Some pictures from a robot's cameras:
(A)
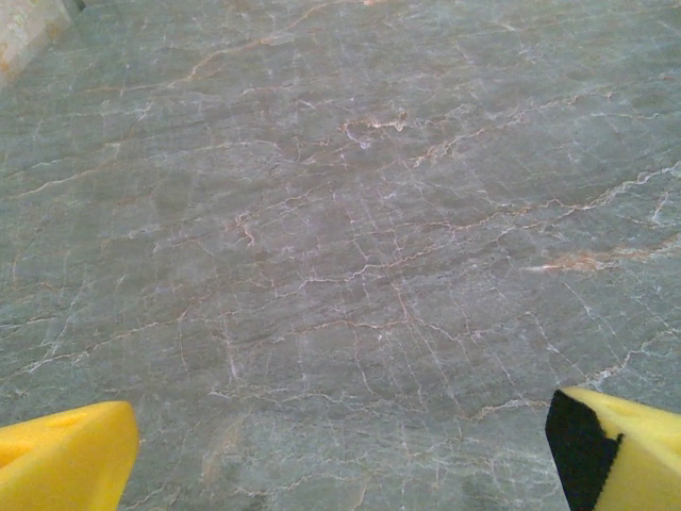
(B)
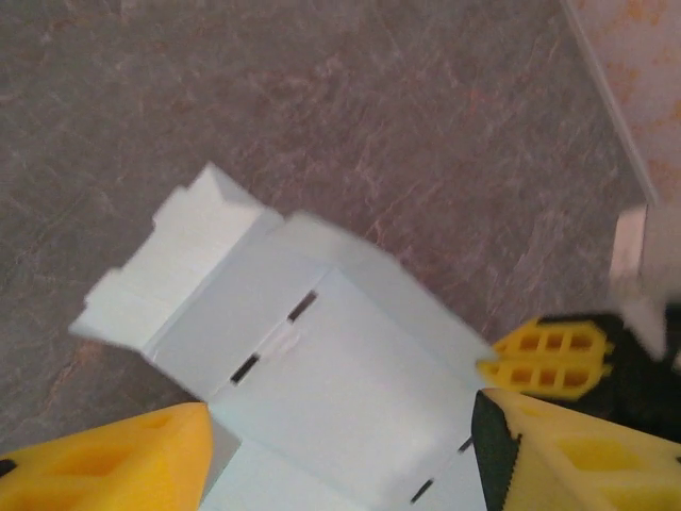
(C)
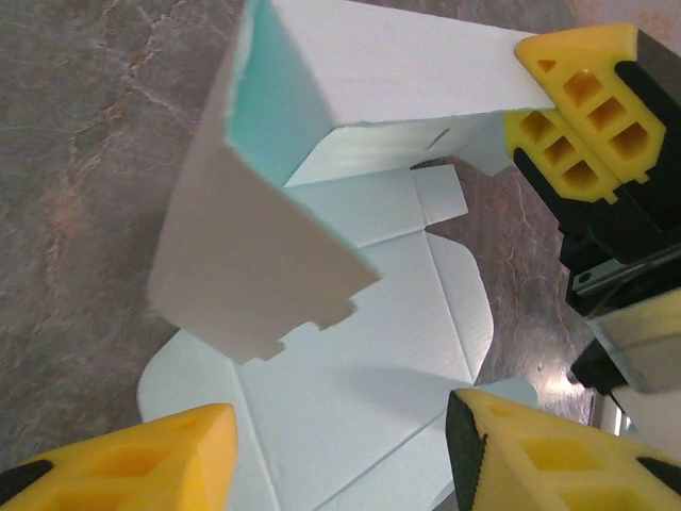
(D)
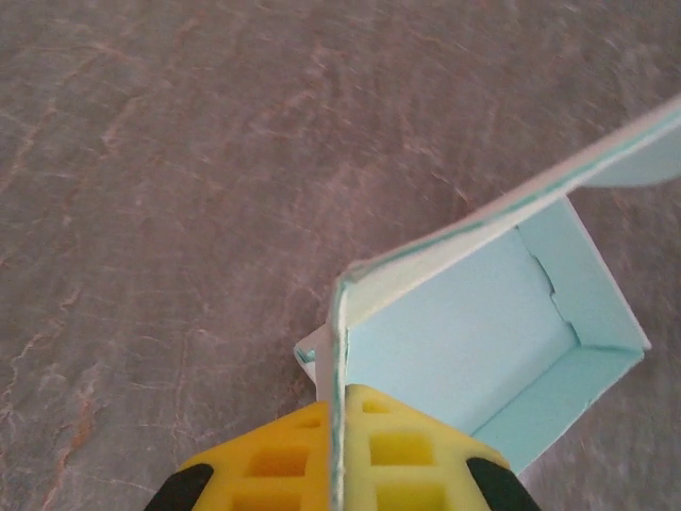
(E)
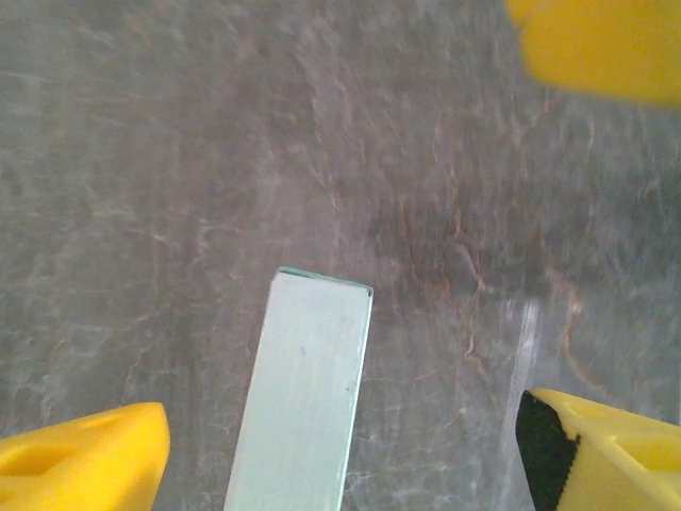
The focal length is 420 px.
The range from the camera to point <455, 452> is 25.6cm.
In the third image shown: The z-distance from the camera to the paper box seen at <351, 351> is 21.0cm.
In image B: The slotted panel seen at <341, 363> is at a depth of 23.0cm.
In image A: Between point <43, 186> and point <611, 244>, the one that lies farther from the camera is point <43, 186>.
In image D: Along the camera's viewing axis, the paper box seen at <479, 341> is 23.8cm out.
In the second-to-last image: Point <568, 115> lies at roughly 30.1cm from the camera.
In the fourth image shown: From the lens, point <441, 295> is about 23.7cm away.
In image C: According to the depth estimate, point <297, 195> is 20.9cm from the camera.
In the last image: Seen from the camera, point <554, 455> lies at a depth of 7.8cm.
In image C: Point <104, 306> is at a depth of 15.1cm.
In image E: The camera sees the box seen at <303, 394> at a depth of 16.1cm.
